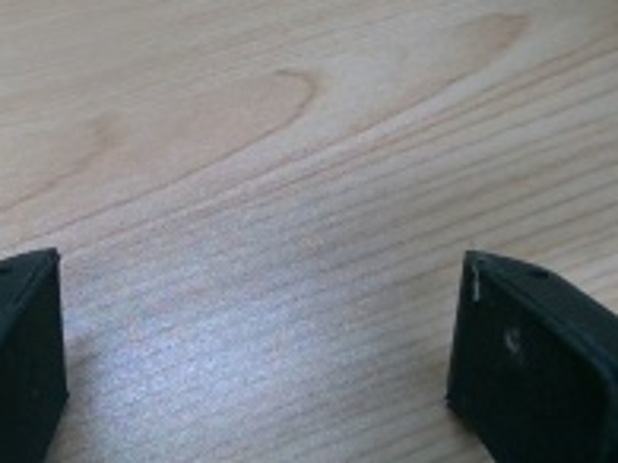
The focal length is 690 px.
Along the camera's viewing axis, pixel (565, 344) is 0.076 meters out.
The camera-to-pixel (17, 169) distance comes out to 0.121 meters.
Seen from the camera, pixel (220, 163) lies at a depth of 0.128 meters.
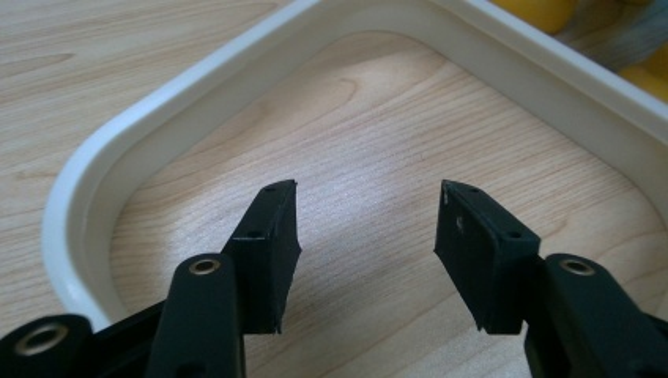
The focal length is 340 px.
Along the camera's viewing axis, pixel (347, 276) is 0.120 meters out.
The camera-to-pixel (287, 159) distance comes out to 0.139 meters.
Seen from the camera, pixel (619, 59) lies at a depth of 0.174 meters.
